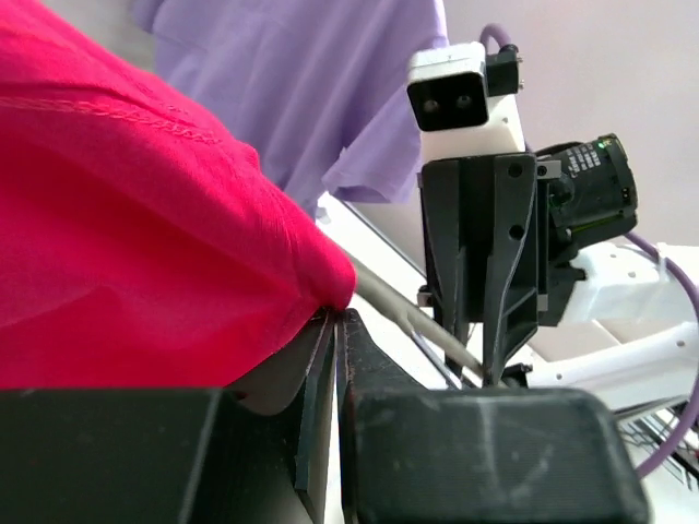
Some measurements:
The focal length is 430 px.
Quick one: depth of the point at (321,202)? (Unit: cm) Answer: Depth: 76.6 centimetres.
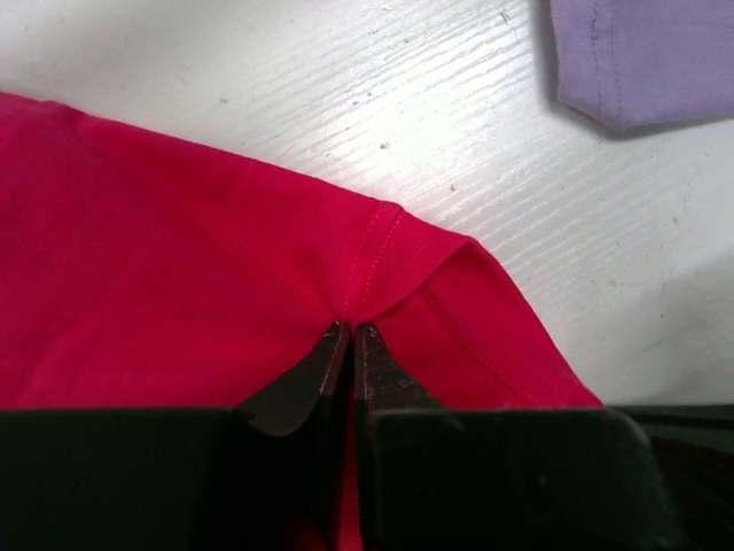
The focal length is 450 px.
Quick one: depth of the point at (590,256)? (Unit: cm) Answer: Depth: 16.0 centimetres.
